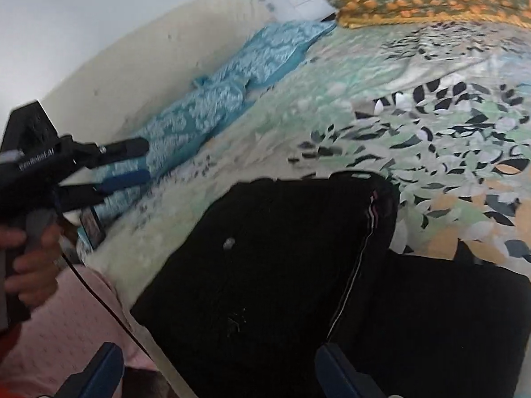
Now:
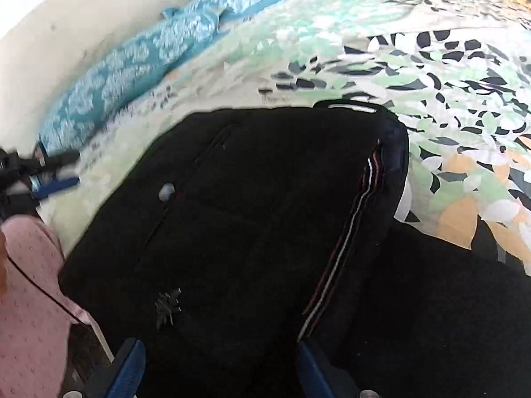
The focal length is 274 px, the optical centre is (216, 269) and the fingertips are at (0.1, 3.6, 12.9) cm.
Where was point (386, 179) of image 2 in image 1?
[382, 223]
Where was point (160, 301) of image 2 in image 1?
[221, 326]
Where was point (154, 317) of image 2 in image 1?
[216, 339]
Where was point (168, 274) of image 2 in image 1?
[225, 306]
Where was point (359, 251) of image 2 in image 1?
[365, 276]
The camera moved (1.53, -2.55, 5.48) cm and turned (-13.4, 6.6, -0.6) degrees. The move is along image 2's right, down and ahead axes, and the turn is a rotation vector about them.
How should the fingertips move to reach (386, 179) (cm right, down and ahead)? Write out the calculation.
In image 1: (382, 223)
Lens distortion: too large to triangulate
Depth ≈ 11.3 cm
Right of the camera ≈ 8.6 cm
Down from the camera ≈ -4.5 cm
Offset = (right, down, depth) − fingertips = (8.6, -4.5, 11.3) − (0.1, 3.6, 12.9) = (8.5, -8.1, -1.6) cm
Between the fingers? no
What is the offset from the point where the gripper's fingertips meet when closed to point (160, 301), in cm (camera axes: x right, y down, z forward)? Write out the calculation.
In image 1: (221, 326)
Lens distortion: small
Corrected for the turn = (221, 326) rotated by (13.4, -6.6, 0.6) degrees = (189, 261)
Disparity in y = 261 − 301 = -40 px
Pixels from centre = 261 − 269 = -8 px
Depth = (focal length × move down − pixels from centre × move ahead) ÷ disparity = (274 × (-2.55) − (-8) × 5.48) ÷ (-40) = (-698.7 − (-43.84)) ÷ (-40) = -654.86 ÷ (-40) = 16.4 cm
Right of the camera = (x − centre x) × depth ÷ focal length = (160 − 216) × 16.4 ÷ 274 = -3.4 cm
Down from the camera = (y − centre y) × depth ÷ focal length = (301 − 269) × 16.4 ÷ 274 = 1.9 cm
Offset = (right, down, depth) − fingertips = (-3.4, 1.9, 16.4) − (0.1, 3.6, 12.9) = (-3.5, -1.7, 3.5) cm
Between the fingers? no
